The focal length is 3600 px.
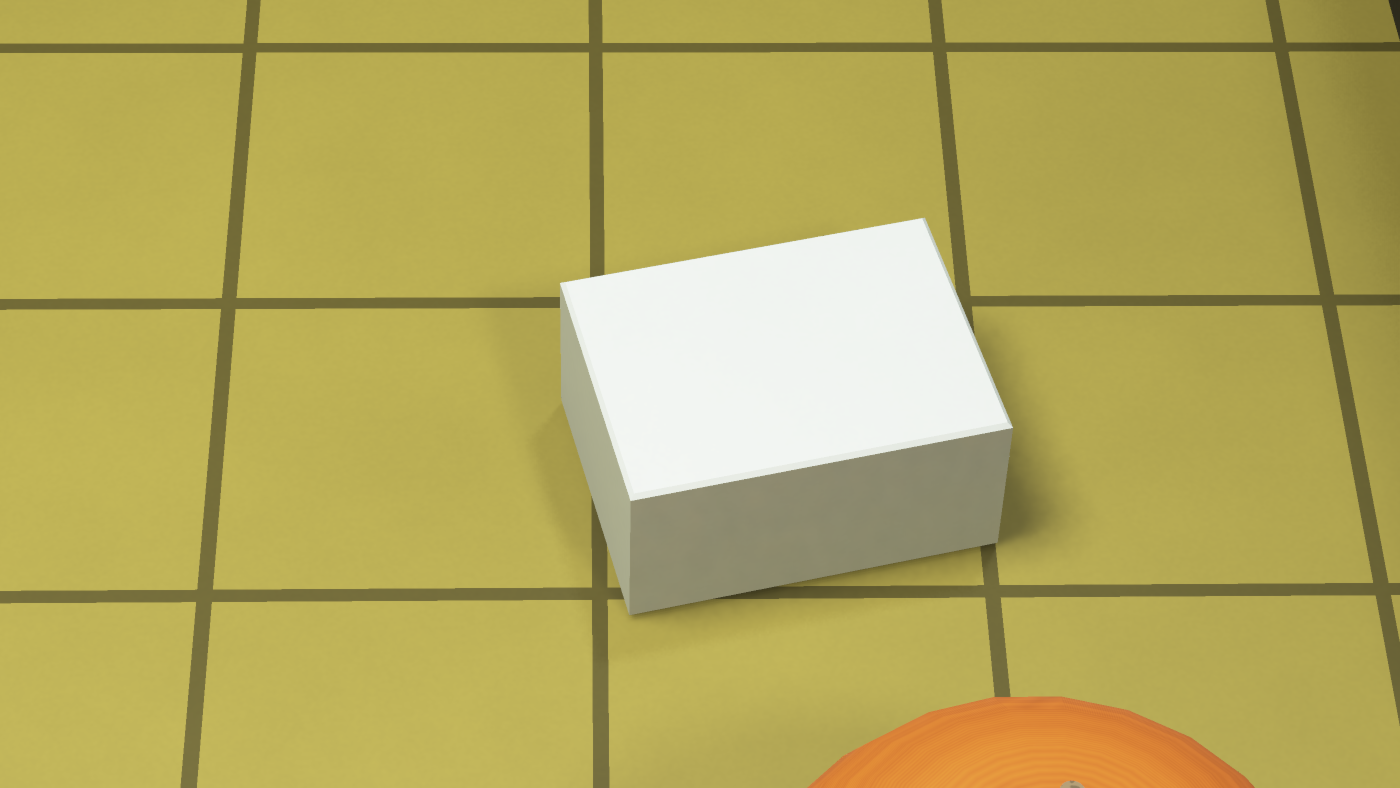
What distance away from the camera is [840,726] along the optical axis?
43.2 cm

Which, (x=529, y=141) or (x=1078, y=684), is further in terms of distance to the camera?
(x=529, y=141)

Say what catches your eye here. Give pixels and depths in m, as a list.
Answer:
- block [781,414]: 0.433 m

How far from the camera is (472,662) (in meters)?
0.437

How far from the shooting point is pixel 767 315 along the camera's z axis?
443 millimetres

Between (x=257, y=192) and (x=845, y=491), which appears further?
(x=257, y=192)

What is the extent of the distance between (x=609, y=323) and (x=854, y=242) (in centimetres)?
3.4

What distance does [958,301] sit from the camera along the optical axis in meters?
0.446

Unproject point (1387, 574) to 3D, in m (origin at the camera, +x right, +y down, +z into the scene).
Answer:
(0.086, 0.022, 0.449)

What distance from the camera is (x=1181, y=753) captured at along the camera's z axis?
36.3cm

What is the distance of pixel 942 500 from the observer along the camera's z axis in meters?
0.440

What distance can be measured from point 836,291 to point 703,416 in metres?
0.026

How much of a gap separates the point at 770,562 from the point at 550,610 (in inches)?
1.09

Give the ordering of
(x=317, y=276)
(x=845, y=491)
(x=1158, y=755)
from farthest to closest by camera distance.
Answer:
1. (x=317, y=276)
2. (x=845, y=491)
3. (x=1158, y=755)

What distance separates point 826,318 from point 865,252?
12 mm

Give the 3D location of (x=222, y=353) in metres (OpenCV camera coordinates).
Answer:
(-0.062, -0.005, 0.468)

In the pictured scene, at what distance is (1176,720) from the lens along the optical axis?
0.433 m

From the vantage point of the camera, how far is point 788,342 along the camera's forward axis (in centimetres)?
44.1
